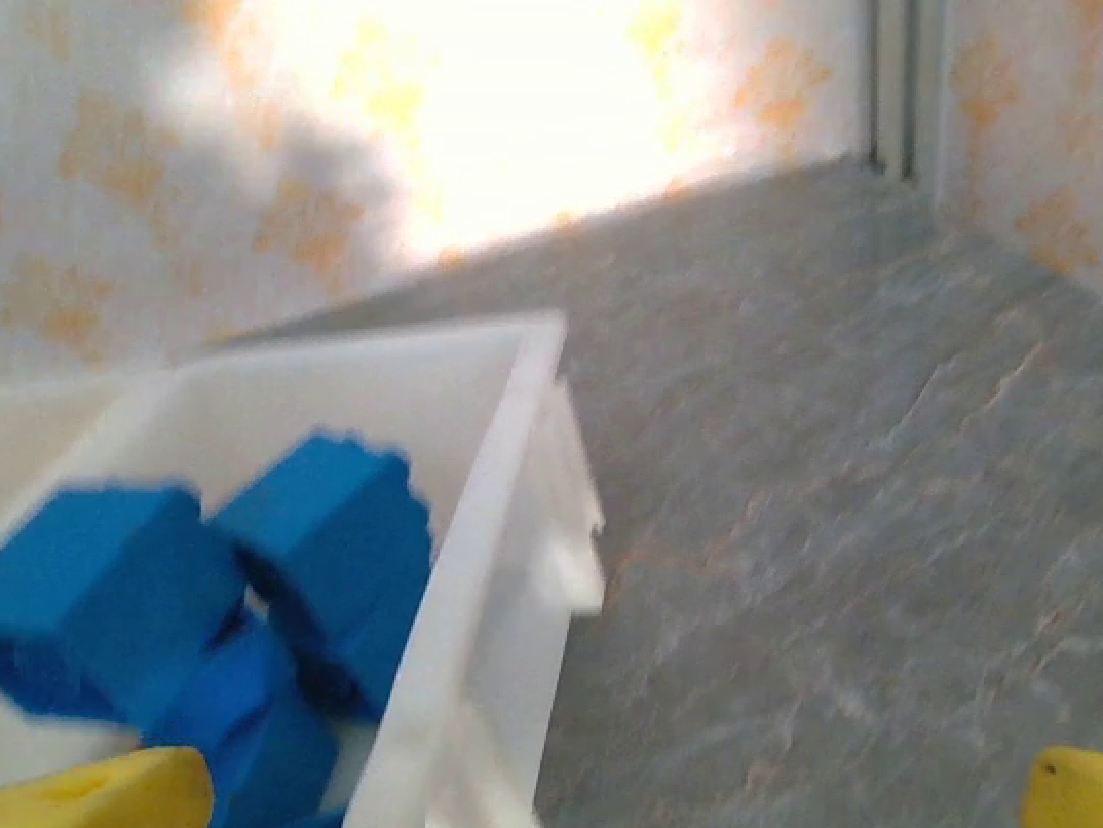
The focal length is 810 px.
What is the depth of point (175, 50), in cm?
38.8
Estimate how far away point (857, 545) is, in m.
0.235
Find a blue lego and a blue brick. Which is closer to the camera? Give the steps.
Blue lego: at (93, 615), depth ≈ 14.8 cm
Blue brick: at (321, 529), depth ≈ 18.2 cm
Compare the depths: 14.8 < 18.2
Closer to the camera: blue lego
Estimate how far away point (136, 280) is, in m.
0.442
